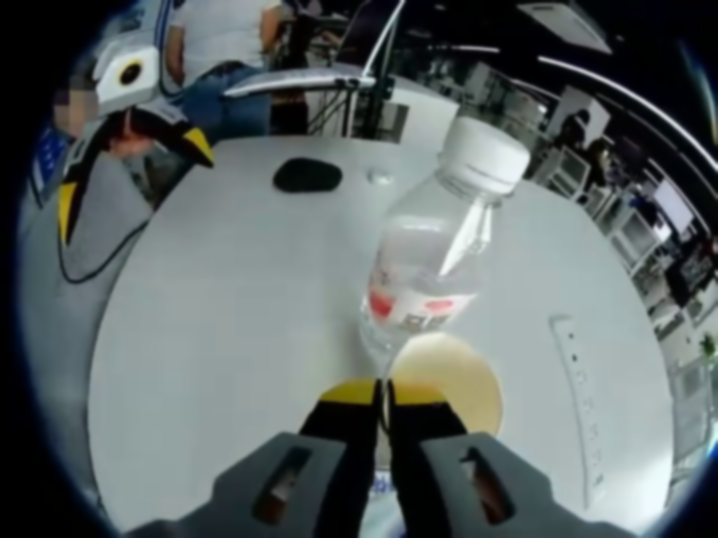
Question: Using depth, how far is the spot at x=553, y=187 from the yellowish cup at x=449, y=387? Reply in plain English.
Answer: Close to 301.1cm.

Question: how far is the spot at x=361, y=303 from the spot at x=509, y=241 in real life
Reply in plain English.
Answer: They're about 26.5cm apart.

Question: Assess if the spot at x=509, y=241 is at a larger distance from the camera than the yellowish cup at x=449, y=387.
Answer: Yes

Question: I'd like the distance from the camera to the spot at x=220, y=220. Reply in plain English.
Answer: It's roughly 24.7cm from the lens.

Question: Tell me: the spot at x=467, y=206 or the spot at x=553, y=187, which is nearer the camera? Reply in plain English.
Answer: Pretty sure it's the spot at x=467, y=206.

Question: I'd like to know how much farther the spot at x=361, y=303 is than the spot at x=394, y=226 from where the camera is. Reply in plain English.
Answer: Roughly 11.0cm farther from the camera.

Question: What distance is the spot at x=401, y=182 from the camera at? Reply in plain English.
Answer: Roughly 36.9cm from the viewpoint.

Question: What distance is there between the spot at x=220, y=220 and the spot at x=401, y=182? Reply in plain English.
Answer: 28.0cm

